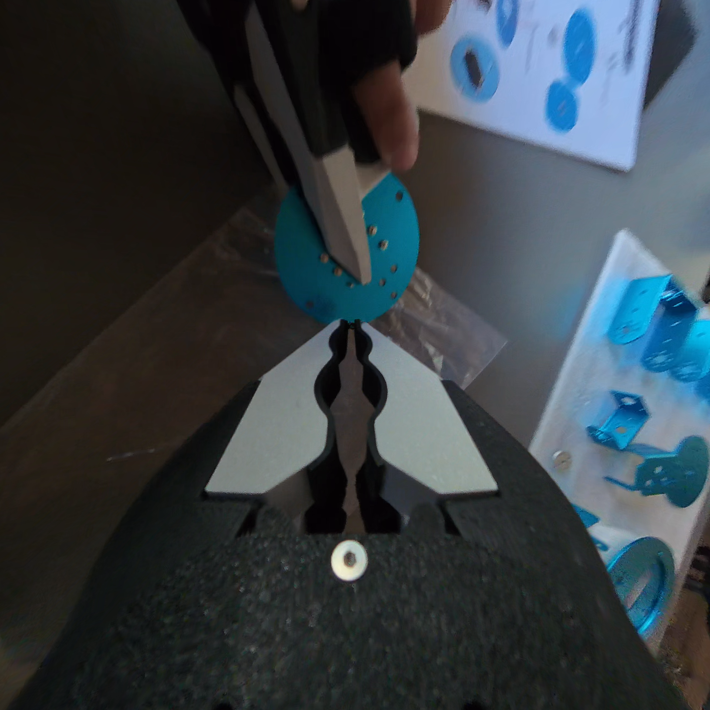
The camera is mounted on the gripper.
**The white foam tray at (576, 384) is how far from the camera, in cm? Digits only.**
25.7

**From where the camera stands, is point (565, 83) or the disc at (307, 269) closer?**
disc at (307, 269)

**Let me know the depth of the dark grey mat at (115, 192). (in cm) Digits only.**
14.6

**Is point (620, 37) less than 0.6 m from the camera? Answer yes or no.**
Yes.

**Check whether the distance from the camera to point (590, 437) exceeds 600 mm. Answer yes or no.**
No.

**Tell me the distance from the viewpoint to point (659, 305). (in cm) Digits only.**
27.9

